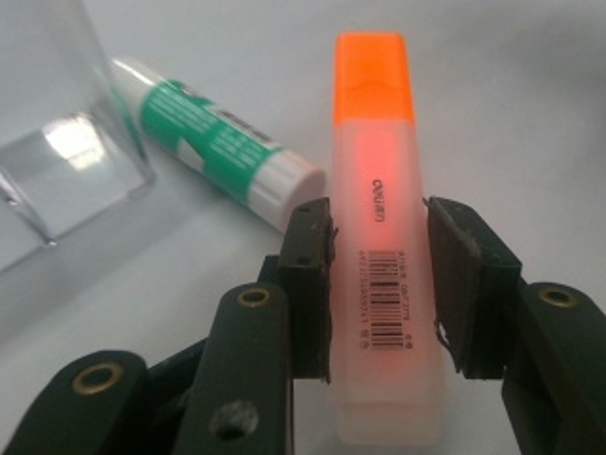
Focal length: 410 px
(1) Estimate depth: the surface at <533, 103>.
Options: 0.528 metres | 0.318 metres | 0.191 metres
Solution: 0.191 metres
(2) Need the closer of the surface at <55, 289> and the surface at <444, 181> to the camera.
Options: the surface at <444, 181> | the surface at <55, 289>
Solution: the surface at <55, 289>
(3) Is it the case that the surface at <194, 264> is closer to the camera than the surface at <286, 120>?
Options: Yes | No
Solution: Yes
